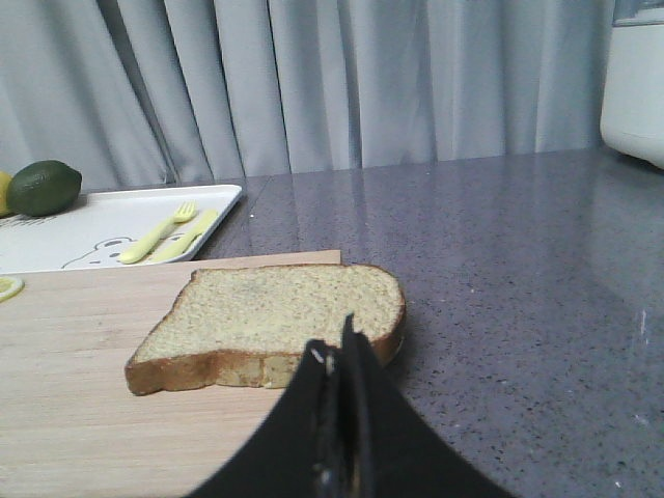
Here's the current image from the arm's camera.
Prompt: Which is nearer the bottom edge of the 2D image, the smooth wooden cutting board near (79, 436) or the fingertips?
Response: The smooth wooden cutting board near (79, 436) is closer to the bottom edge than the fingertips.

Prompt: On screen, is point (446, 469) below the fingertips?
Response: Yes.

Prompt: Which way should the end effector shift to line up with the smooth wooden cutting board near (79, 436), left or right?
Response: That's left.

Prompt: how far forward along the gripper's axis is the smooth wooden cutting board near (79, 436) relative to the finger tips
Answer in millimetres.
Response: It's 91 mm.

